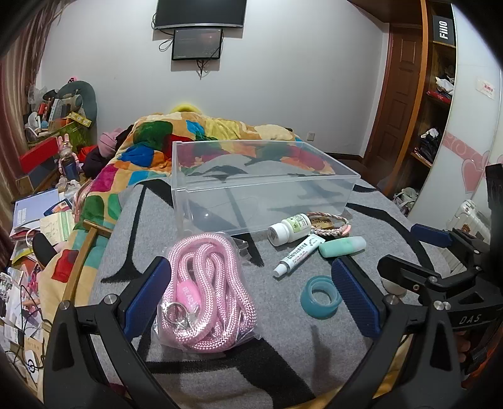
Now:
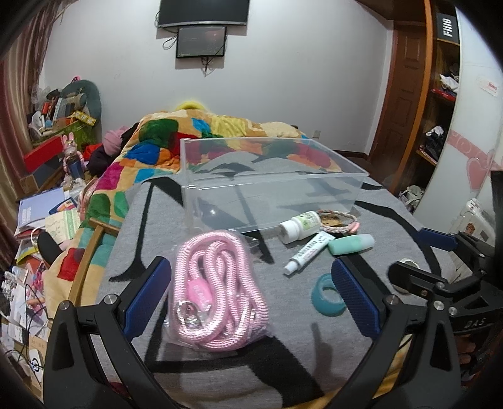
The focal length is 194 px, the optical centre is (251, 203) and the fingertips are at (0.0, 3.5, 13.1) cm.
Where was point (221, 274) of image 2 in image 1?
[209, 277]
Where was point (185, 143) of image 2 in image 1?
[178, 146]
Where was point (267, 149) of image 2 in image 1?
[261, 151]
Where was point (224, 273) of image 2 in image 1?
[213, 276]
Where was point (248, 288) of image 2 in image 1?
[237, 290]
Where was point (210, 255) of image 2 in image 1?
[199, 258]
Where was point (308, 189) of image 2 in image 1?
[299, 192]
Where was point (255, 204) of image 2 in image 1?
[246, 207]
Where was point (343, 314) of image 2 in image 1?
[334, 317]
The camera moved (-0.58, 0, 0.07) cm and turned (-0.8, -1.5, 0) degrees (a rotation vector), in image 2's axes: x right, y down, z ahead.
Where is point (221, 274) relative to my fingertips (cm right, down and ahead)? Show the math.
Same point in image 1: (209, 277)
Lens distortion: small
With the camera's turn undone = (209, 277) rotated by (0.8, 1.5, 0) degrees = (214, 274)
Parallax in x = 214 - 221 = -7 px, too small to triangulate
Depth: about 16.0 cm
Right of the camera: about -2.7 cm
Down from the camera: about 6.3 cm
Offset = (right, down, depth) - fingertips = (-2.7, 6.3, 16.0) - (0.0, 3.5, 13.1) = (-2.7, 2.8, 2.9) cm
Between the fingers? no
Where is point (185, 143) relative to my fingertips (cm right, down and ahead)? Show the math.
Same point in image 1: (178, 146)
Lens distortion: small
With the camera's turn undone = (178, 146) rotated by (0.8, 1.5, 0) degrees = (183, 144)
Parallax in x = 183 - 185 = -2 px, too small to triangulate
Depth: about 28.8 cm
Right of the camera: about -10.6 cm
Down from the camera: about -9.6 cm
Offset = (right, down, depth) - fingertips = (-10.6, -9.6, 28.8) - (0.0, 3.5, 13.1) = (-10.6, -13.1, 15.7) cm
Between the fingers? no
